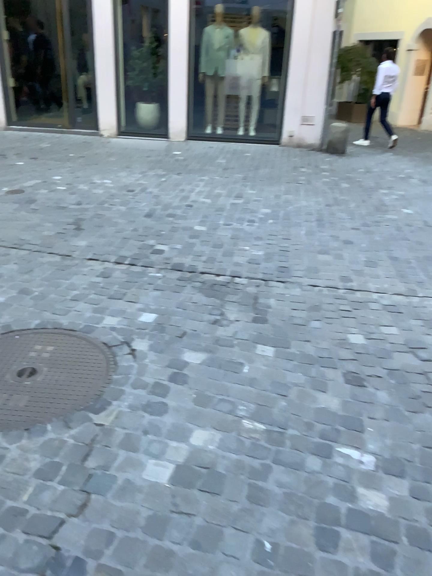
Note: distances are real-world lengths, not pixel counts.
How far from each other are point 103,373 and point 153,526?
84cm

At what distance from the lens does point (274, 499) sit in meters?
1.56

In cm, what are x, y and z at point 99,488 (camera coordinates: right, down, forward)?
(-38, 67, 156)

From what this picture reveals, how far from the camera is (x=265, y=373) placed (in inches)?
87.4

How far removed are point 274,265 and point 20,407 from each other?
6.69 feet

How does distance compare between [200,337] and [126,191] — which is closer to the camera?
[200,337]

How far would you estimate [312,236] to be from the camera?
4.05 meters

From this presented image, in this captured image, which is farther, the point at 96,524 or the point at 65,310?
the point at 65,310

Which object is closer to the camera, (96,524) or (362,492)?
(96,524)

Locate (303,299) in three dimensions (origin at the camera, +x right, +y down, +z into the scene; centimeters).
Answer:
(55, 11, 297)

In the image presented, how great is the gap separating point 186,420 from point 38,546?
27.4 inches

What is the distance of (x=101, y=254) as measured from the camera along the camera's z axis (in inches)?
137

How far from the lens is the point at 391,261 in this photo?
362cm

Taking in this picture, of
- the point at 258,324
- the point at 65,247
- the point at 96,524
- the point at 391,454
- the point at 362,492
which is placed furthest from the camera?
the point at 65,247

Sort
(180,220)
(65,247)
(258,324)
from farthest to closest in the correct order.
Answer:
(180,220) > (65,247) > (258,324)

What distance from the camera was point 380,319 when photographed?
9.10ft

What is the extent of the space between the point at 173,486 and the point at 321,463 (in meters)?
0.54

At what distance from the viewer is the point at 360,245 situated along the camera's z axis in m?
3.91

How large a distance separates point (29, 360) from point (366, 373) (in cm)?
158

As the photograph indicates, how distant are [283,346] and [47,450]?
123 cm

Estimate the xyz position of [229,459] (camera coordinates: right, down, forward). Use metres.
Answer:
(0.05, 0.64, 1.73)

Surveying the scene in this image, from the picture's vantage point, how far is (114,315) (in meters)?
2.65

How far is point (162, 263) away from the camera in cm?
337
